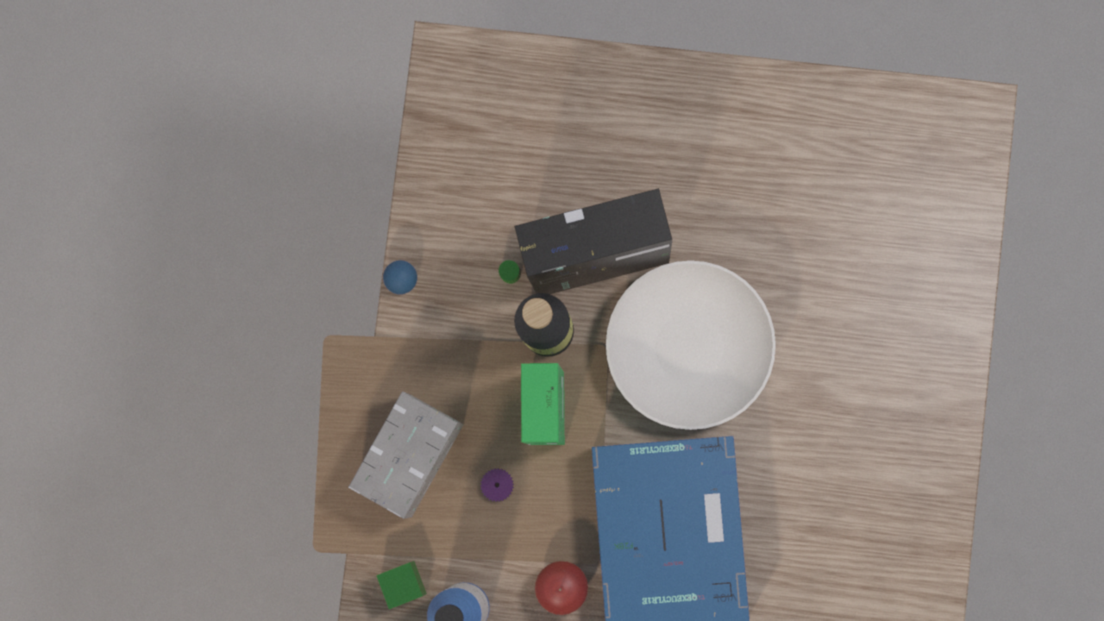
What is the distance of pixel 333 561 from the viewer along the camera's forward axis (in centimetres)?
302.8

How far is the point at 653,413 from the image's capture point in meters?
2.06

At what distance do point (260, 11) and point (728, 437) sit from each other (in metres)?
1.45

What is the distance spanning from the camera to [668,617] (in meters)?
2.01

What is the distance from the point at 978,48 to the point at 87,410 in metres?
1.62

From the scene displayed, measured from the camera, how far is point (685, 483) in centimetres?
202.5

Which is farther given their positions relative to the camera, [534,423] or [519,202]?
[519,202]

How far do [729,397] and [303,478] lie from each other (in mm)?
1164

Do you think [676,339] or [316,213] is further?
[316,213]

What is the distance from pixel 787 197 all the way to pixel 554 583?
520 mm

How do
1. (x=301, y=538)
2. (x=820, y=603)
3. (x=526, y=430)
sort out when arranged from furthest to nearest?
1. (x=301, y=538)
2. (x=820, y=603)
3. (x=526, y=430)

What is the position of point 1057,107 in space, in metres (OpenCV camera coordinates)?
(0.845, -0.339, 3.041)

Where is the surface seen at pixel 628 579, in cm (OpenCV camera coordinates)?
(8.5, 29.8, 201.8)

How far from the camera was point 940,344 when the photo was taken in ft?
6.85

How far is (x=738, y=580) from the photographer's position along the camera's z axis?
2.01 meters

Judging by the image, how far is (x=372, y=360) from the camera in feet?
6.94

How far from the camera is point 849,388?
6.852 feet
